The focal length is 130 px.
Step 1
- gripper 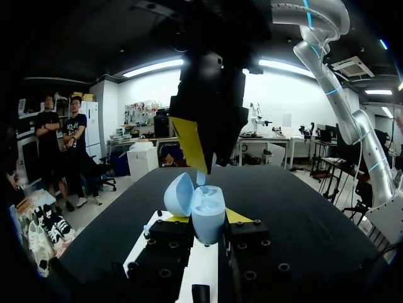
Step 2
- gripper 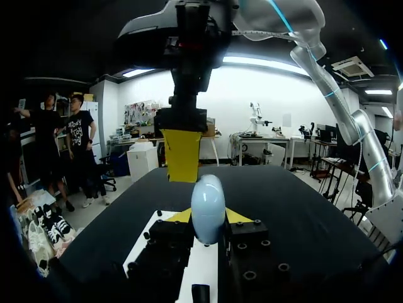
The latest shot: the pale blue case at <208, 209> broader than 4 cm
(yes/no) no
